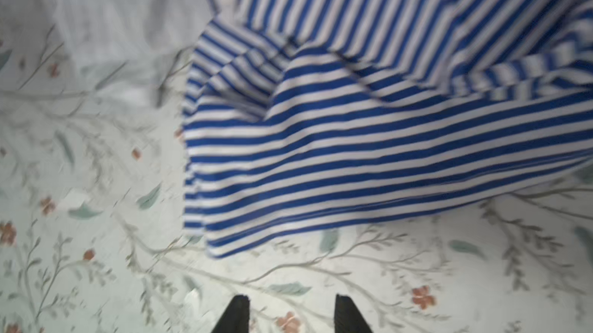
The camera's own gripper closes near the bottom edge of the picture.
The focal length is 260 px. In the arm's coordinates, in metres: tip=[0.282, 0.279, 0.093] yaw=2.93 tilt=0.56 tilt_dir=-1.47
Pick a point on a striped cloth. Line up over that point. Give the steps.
Striped cloth: pixel (405, 82)
Where the gripper would land: (314, 255)
Error right in the picture ≈ 0.054 m
Error up in the picture ≈ 0.101 m
Picture right, in the arm's axes = (cos(yaw), sin(yaw)) = (cos(2.93), sin(2.93)) = (-0.978, 0.210)
Picture up, in the arm's axes = (-sin(yaw), cos(yaw)) = (-0.210, -0.978)
Move = error right × picture right + error up × picture up = 0.054 × (-0.978, 0.210) + 0.101 × (-0.210, -0.978) = (-0.074, -0.087) m
New position = tip + move = (0.282, 0.279) + (-0.074, -0.087) = (0.208, 0.192) m
Length of the move = √((-0.074)² + (-0.087)²) = 0.114 m
Lined up before moving (within 0.02 m)? 0.114 ≥ 0.02, so no
